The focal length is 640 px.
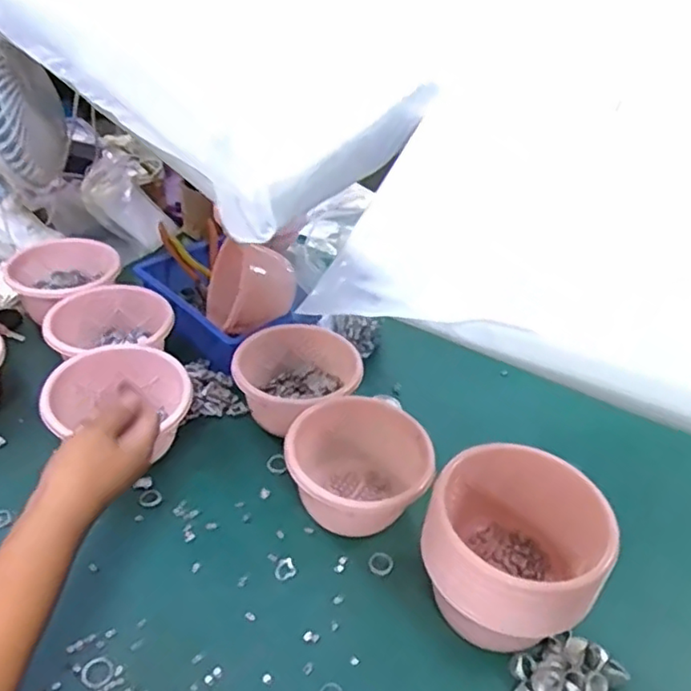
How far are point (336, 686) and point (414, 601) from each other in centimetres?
10.9

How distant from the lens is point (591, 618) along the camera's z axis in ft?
2.07

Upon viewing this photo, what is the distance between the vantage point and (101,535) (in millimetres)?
646

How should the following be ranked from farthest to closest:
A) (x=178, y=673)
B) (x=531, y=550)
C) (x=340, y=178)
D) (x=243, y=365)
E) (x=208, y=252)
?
(x=208, y=252)
(x=243, y=365)
(x=531, y=550)
(x=178, y=673)
(x=340, y=178)

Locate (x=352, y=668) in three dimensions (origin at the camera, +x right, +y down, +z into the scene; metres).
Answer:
(0.006, 0.281, 0.556)

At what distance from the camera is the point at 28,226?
1.03 meters

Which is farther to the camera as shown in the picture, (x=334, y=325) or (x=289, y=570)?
(x=334, y=325)

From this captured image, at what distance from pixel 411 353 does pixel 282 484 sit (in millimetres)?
286

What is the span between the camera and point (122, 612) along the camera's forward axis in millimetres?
577

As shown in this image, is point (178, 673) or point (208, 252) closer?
point (178, 673)

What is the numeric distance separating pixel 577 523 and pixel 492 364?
355 millimetres

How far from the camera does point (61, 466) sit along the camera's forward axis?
474 millimetres

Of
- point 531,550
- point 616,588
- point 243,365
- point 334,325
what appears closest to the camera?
point 531,550

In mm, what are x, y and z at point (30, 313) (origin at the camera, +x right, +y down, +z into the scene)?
(-428, -43, 868)

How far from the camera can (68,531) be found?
17.59 inches

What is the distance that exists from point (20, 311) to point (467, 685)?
751 mm

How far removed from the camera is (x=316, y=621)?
58.6 centimetres

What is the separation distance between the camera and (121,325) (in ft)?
2.74

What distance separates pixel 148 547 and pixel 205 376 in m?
0.23

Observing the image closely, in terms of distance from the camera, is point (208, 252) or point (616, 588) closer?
point (616, 588)

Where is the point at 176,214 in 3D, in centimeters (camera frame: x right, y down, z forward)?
(-30.9, -24.0, 116.9)

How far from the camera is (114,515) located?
66.4cm

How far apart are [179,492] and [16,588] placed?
279mm
